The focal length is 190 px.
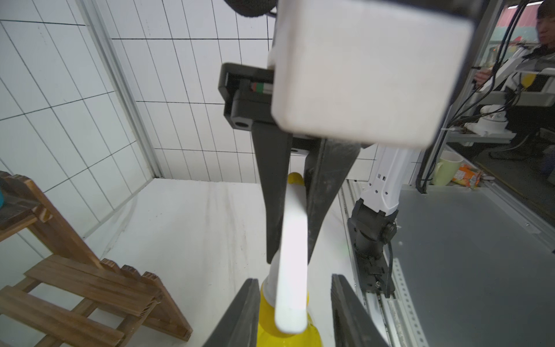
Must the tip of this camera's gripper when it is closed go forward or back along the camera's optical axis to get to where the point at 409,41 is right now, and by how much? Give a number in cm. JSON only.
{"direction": "back", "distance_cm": 5.5}

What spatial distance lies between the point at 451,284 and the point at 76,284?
2.181 ft

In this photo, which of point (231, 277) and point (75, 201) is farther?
point (75, 201)

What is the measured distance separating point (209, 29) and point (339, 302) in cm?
66.1

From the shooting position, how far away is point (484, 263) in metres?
0.469

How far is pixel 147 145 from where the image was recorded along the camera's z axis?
2.272ft

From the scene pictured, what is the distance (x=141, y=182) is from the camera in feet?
2.285

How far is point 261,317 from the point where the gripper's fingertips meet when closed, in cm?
2.2

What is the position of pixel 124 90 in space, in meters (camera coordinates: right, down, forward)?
(-0.506, -0.244, 0.605)

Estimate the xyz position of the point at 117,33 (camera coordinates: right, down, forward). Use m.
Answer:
(-0.473, -0.367, 0.543)

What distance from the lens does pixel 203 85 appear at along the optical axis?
605mm

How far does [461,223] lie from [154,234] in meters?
0.866

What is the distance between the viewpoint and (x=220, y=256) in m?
0.465

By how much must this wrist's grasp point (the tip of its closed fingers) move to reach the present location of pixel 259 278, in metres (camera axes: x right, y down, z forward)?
(-0.060, 0.162, 0.327)

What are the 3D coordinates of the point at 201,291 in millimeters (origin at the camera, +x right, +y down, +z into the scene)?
(-176, 226, 401)

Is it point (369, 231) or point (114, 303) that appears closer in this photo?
point (114, 303)

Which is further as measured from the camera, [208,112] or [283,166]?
[208,112]

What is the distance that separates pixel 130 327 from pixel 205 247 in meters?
0.261

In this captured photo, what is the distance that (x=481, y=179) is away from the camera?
2.455 ft

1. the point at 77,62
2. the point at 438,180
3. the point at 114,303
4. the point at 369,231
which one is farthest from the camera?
the point at 438,180

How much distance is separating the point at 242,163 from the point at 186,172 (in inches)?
8.78

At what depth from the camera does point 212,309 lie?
1.230 feet

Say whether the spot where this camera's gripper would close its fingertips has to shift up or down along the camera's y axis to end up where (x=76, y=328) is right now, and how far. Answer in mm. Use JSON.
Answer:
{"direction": "down", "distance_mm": 113}

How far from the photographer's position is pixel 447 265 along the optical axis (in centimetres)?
46.3

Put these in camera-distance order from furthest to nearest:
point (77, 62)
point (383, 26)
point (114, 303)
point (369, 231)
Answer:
point (77, 62) → point (369, 231) → point (114, 303) → point (383, 26)

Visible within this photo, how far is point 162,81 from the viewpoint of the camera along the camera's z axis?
599mm

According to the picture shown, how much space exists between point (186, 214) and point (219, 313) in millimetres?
295
